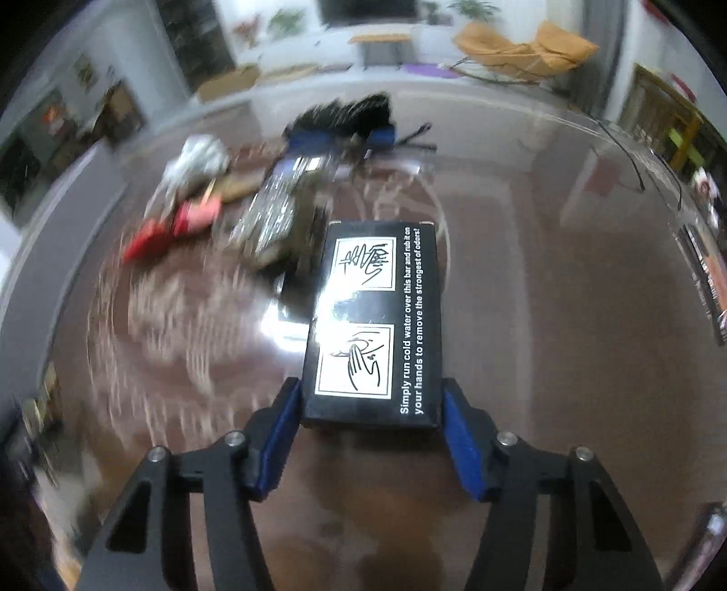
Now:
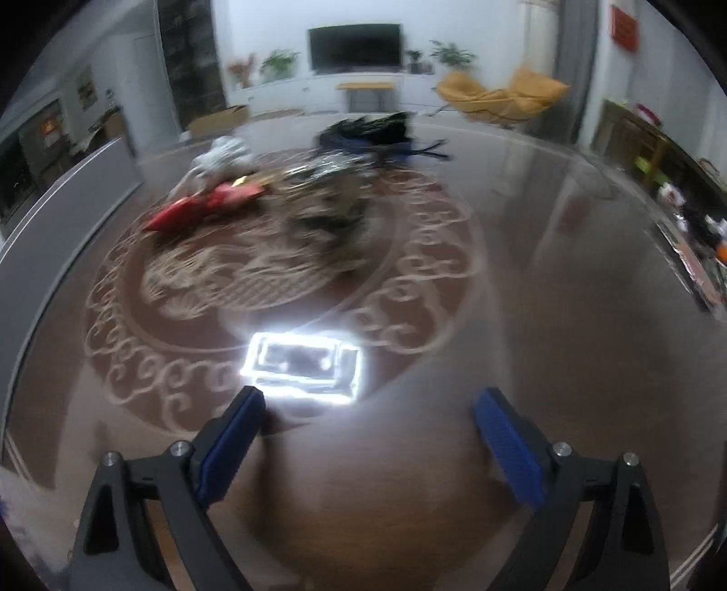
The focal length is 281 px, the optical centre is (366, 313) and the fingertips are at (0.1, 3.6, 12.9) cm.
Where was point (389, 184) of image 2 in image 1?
[363, 185]
